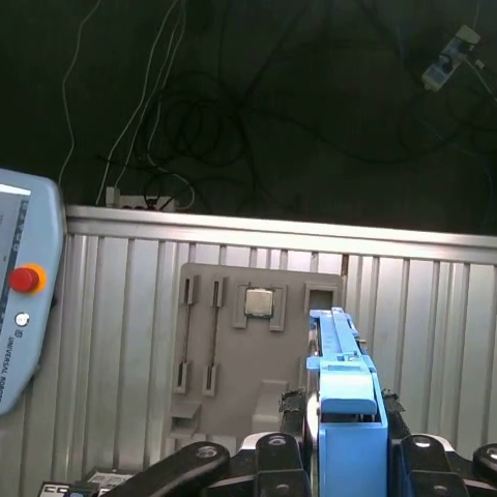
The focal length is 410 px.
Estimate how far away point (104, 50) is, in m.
1.35
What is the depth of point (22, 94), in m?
1.36
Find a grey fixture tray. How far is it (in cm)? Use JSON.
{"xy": [223, 357], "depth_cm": 52.1}
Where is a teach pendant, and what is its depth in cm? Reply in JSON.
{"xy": [5, 300], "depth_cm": 49.4}
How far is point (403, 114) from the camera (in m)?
1.35
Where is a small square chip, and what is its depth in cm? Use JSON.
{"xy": [257, 302], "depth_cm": 51.1}
